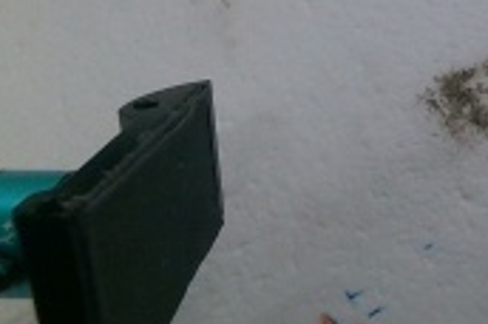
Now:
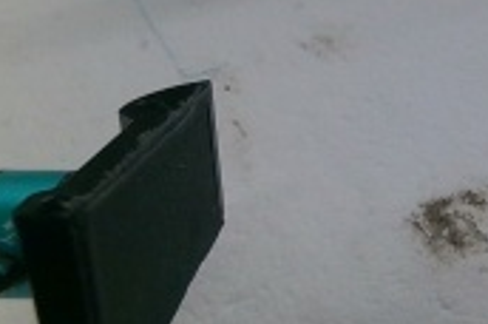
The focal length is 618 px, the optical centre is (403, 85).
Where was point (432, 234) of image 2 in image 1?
[451, 113]
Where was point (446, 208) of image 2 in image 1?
[468, 82]
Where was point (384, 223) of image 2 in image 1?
[393, 102]
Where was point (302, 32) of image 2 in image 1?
out of view
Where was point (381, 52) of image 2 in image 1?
out of view
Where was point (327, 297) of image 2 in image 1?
[327, 190]
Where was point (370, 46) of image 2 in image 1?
out of view
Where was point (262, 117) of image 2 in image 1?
out of view
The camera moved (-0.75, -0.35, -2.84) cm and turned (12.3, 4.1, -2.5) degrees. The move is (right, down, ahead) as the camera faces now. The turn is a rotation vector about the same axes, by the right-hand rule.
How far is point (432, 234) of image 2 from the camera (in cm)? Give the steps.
In image 1: (451, 113)
Lens distortion: small
With the camera's turn undone = (451, 113) rotated by (-12.3, -4.1, 2.5) degrees = (403, 250)
Disparity in x = 403 - 432 = -29 px
Pixels from centre = 403 - 403 = 0 px
Depth = (focal length * move right - pixels from centre * move ahead) / disparity = (618 * (-0.75) - 0 * (-2.84)) / (-29) = (-463.5 - 0) / (-29) = -463.5 / (-29) = 16.0 cm
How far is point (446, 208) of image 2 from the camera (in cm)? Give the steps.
In image 1: (468, 82)
Lens distortion: small
With the camera's turn undone = (468, 82) rotated by (-12.3, -4.1, 2.5) degrees = (421, 218)
Disparity in x = 421 - 446 = -25 px
Pixels from centre = 421 - 403 = 18 px
Depth = (focal length * move right - pixels from centre * move ahead) / disparity = (618 * (-0.75) - 18 * (-2.84)) / (-25) = (-463.5 - (-51.12)) / (-25) = -412.38 / (-25) = 16.5 cm
